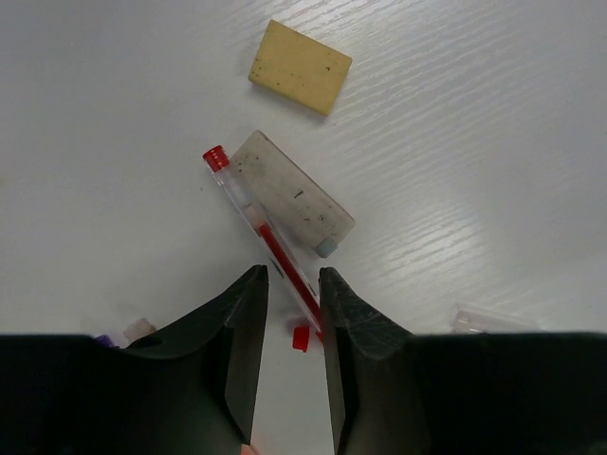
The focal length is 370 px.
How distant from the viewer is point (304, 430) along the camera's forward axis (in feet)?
0.61

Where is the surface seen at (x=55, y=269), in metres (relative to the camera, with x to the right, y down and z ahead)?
(-0.112, 0.016, 0.164)

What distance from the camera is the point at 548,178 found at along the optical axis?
153 millimetres

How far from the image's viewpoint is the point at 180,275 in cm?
16.5

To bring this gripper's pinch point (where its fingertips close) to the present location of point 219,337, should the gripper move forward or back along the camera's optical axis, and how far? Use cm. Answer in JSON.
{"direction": "back", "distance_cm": 7.1}

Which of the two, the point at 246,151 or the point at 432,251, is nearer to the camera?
the point at 246,151

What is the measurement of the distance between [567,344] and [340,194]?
0.410 ft

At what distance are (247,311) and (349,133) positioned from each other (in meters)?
0.08

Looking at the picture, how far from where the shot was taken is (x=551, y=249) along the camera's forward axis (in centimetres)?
16.1

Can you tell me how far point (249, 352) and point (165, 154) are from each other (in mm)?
89

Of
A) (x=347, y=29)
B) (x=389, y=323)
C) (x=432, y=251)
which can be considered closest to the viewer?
(x=389, y=323)

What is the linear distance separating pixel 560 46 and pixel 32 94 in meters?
0.20

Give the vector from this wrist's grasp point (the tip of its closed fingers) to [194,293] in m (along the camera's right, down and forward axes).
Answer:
(-0.044, 0.011, 0.017)

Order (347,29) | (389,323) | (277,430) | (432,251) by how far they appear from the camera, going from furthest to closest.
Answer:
(277,430) → (432,251) → (347,29) → (389,323)

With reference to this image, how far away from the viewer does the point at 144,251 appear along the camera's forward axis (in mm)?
162

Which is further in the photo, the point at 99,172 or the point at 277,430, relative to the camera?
the point at 277,430

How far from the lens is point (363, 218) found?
0.517ft

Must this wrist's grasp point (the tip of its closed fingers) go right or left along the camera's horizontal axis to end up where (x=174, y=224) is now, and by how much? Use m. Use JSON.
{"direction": "left", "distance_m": 0.050}

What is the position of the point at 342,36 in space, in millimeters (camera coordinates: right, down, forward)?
(14, -74, 139)

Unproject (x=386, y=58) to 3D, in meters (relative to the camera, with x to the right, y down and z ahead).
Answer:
(0.031, -0.067, 0.141)

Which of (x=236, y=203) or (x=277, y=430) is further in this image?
(x=277, y=430)

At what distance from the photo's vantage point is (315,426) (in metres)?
0.19

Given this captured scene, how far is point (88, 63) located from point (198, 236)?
0.08 m

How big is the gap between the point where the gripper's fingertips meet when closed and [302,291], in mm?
13

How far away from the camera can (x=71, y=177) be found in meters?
0.15

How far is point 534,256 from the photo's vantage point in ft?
0.53

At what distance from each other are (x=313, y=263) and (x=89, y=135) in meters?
0.11
